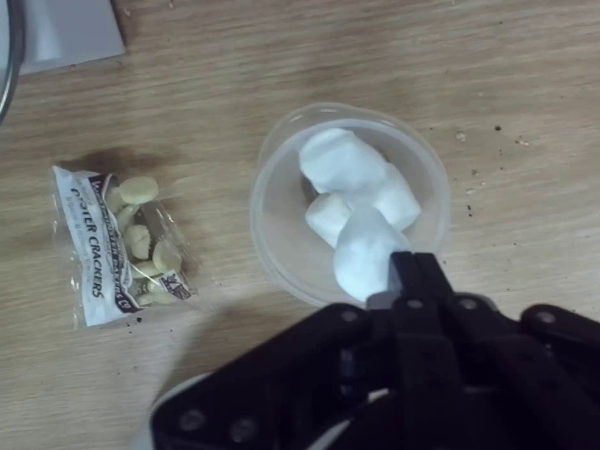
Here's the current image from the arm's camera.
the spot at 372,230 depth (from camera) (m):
0.176
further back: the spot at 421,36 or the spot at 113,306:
spot at 113,306
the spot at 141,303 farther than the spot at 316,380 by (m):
0.170
